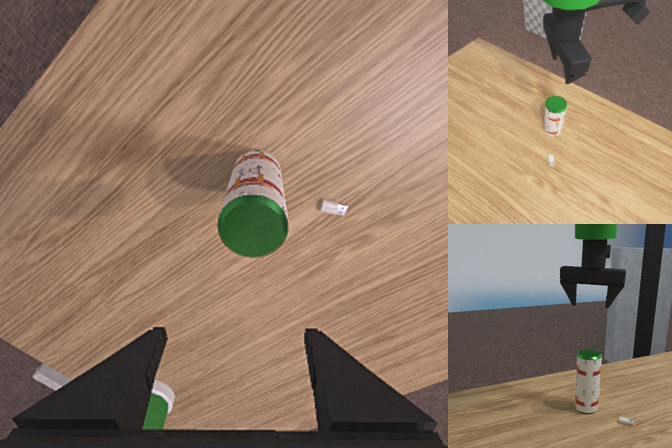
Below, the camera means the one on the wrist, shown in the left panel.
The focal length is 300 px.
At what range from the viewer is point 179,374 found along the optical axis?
51.9 centimetres

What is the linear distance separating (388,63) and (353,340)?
368mm

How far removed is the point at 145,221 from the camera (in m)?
0.386

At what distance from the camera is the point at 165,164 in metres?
0.350

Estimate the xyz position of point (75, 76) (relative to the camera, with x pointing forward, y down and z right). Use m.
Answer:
(0.321, -0.140, -0.141)

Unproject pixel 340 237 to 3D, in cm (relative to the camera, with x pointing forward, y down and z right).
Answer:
(36.2, 1.7, 14.4)

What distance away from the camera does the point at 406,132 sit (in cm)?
30.0

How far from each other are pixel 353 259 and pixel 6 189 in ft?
1.404

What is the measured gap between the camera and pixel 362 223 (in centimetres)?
35.1

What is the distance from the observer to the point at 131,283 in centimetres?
43.5

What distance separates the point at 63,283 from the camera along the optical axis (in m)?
0.449

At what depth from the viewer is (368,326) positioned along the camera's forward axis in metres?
0.422

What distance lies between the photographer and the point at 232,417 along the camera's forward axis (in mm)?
564

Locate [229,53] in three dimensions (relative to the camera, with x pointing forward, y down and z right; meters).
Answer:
(0.293, -0.155, 0.007)

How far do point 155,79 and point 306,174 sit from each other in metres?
0.179
